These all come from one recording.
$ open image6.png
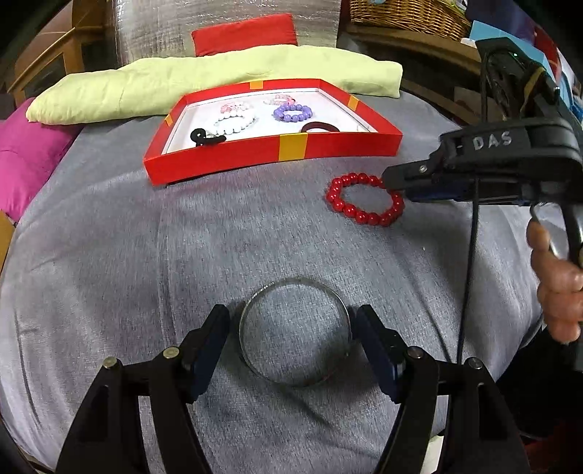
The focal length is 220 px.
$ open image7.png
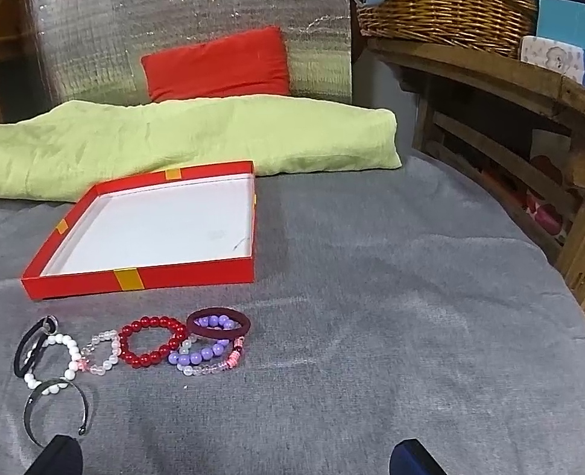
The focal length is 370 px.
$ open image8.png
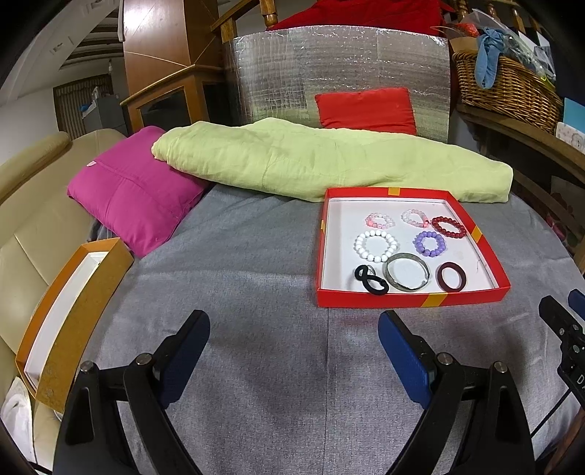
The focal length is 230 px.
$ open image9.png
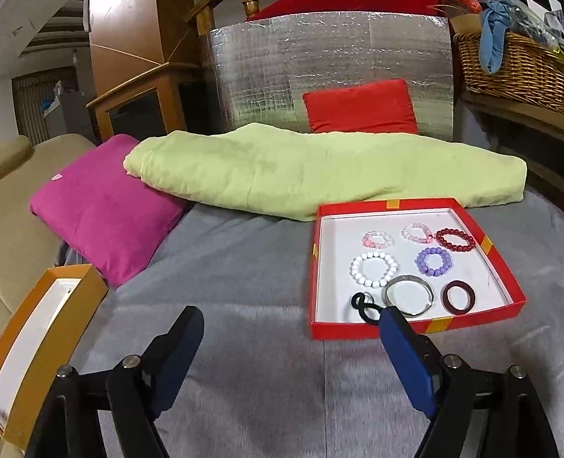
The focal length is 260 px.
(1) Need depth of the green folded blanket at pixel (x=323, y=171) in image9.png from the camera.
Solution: I'd estimate 471 millimetres.
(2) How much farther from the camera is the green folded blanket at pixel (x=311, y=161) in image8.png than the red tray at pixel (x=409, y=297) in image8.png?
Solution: 211 millimetres behind.
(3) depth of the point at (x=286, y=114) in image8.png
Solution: Depth: 887 millimetres.
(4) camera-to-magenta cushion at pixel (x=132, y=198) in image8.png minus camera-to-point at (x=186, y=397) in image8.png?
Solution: by 209 millimetres
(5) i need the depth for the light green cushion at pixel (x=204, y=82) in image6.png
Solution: Roughly 301 millimetres from the viewpoint.
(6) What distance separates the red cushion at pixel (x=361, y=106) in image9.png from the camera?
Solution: About 830 millimetres from the camera.
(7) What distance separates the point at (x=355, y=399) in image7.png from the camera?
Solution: The camera is 254 millimetres from the point at (x=355, y=399) in image7.png.
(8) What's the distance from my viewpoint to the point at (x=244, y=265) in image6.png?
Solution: Close to 135 millimetres.
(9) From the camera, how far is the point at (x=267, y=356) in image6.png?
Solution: Around 107 millimetres.
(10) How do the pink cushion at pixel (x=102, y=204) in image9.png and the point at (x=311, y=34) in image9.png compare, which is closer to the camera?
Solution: The closer one is the pink cushion at pixel (x=102, y=204) in image9.png.
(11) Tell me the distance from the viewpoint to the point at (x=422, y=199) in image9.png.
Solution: Estimated at 414 millimetres.
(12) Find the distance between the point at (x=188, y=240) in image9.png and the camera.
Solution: Maybe 468 millimetres.
